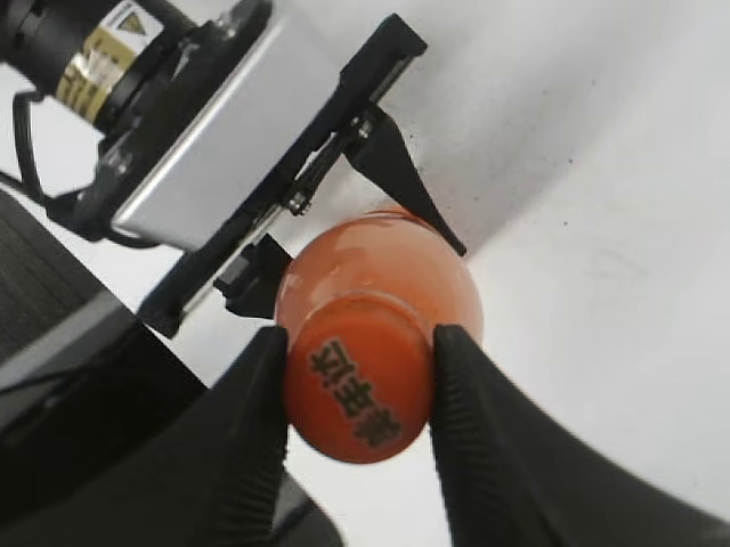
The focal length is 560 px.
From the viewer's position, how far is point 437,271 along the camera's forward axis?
14.7cm

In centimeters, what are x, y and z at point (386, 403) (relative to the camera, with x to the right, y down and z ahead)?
(0.3, 2.8, 10.4)

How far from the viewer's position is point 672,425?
1.103 feet

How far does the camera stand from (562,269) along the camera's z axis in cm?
33.4

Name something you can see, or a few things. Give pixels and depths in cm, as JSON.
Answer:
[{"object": "orange cap", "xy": [362, 391], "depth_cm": 10.4}]

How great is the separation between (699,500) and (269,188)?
322 mm

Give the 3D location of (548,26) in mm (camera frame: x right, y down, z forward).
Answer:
(102, -128, 320)

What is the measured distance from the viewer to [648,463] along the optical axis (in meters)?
0.340

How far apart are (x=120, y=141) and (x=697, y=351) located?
1.075 feet

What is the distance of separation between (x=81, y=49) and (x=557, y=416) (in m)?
0.311

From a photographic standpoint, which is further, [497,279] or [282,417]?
[497,279]

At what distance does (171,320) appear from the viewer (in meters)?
0.234

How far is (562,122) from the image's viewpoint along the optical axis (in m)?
0.325

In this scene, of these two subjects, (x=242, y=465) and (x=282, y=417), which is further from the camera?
(x=282, y=417)

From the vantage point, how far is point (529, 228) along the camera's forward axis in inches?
13.13

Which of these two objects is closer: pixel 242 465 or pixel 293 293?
pixel 242 465

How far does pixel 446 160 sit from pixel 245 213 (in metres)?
0.158

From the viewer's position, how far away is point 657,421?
33.7cm
